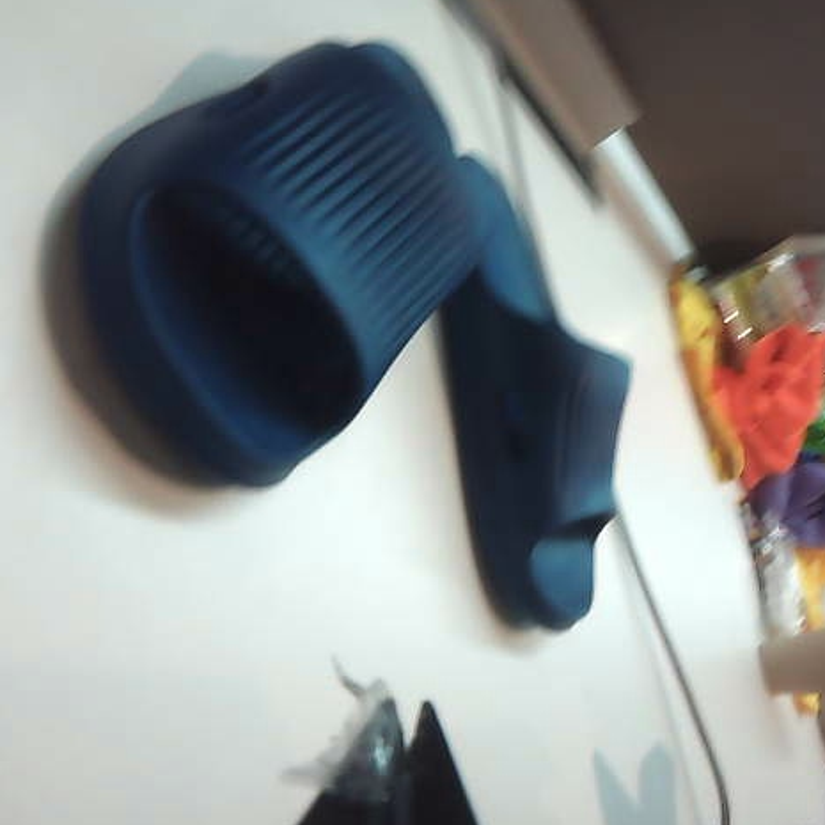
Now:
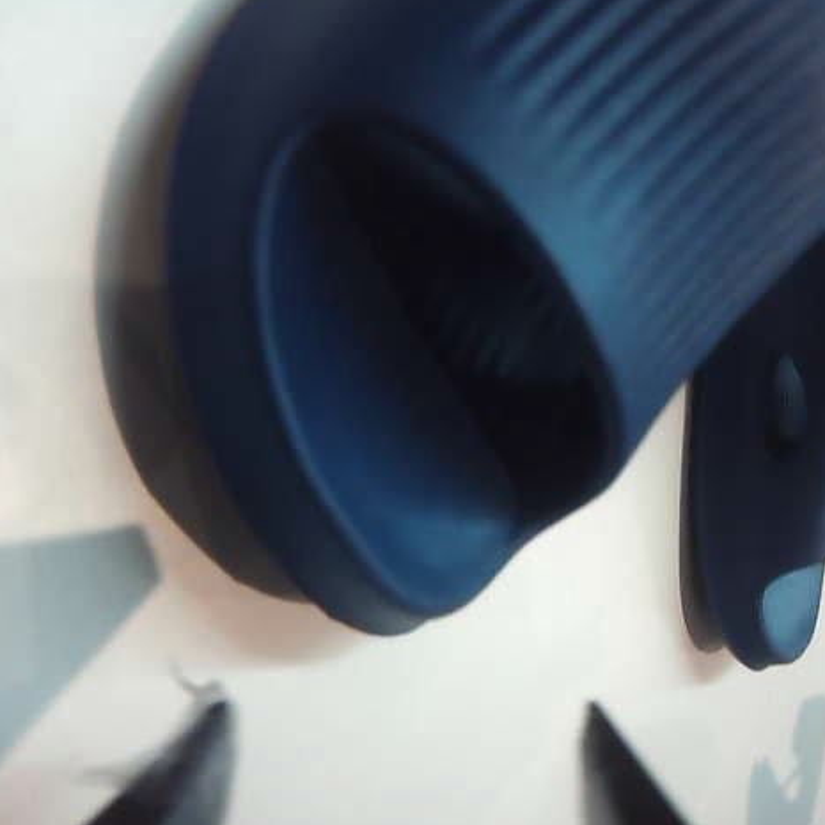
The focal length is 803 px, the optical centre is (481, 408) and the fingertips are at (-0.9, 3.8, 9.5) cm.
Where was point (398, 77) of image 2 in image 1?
[203, 165]
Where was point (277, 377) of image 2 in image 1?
[145, 299]
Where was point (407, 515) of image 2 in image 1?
[234, 404]
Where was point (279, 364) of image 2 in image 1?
[146, 294]
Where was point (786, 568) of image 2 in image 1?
[545, 534]
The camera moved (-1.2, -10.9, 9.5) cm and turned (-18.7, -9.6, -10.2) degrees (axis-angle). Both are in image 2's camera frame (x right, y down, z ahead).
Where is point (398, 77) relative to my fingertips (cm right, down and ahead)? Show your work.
Same point in image 1: (203, 165)
Lens distortion: small
With the camera's turn undone = (203, 165) rotated by (18.7, 9.6, 10.2) degrees = (390, -189)
Shift in y = -189 - 77 = -266 px
Pixels from centre = -189 - 408 = -597 px
Depth = (focal length * move down - pixels from centre * move ahead) / shift = (803 * (-10.9) - (-597) * 9.5) / (-266) = (-8752.7 - (-5671.5)) / (-266) = -3081.2 / (-266) = 11.6 cm
Right of the camera = (x - centre x) * depth / focal length = (398 - 481) * 11.6 / 803 = -1.2 cm
Down from the camera = (y - centre y) * depth / focal length = (77 - 408) * 11.6 / 803 = -4.8 cm
From the fingertips = (right, down, depth) - fingertips = (-1.2, -4.8, 11.6) - (-0.9, 3.8, 9.5) = (-0.3, -8.6, 2.1) cm
Between the fingers? no
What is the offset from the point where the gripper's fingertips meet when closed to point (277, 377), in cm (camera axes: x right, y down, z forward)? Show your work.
Same point in image 1: (145, 299)
Lens distortion: small
With the camera's turn undone = (145, 299) rotated by (18.7, 9.6, 10.2) degrees = (316, -28)
Shift in y = -28 - 377 = -405 px
Pixels from centre = -28 - 408 = -436 px
Depth = (focal length * move down - pixels from centre * move ahead) / shift = (803 * (-10.9) - (-436) * 9.5) / (-405) = (-8752.7 - (-4142)) / (-405) = -4610.7 / (-405) = 11.4 cm
Right of the camera = (x - centre x) * depth / focal length = (277 - 481) * 11.4 / 803 = -2.9 cm
Down from the camera = (y - centre y) * depth / focal length = (377 - 408) * 11.4 / 803 = -0.4 cm
From the fingertips = (right, down, depth) - fingertips = (-2.9, -0.4, 11.4) - (-0.9, 3.8, 9.5) = (-2.0, -4.2, 1.9) cm
Between the fingers? no
